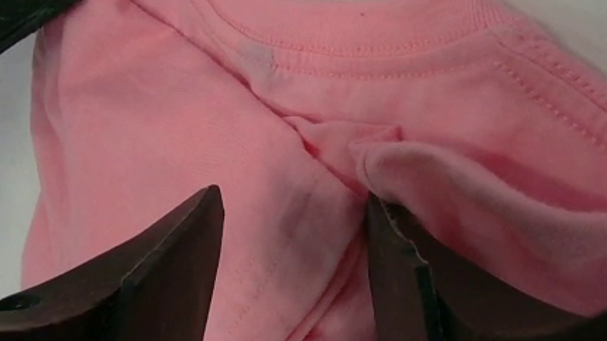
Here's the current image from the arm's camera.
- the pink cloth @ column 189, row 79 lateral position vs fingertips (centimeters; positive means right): -3.9
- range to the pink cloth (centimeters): 19.4
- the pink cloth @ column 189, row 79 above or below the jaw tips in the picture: above
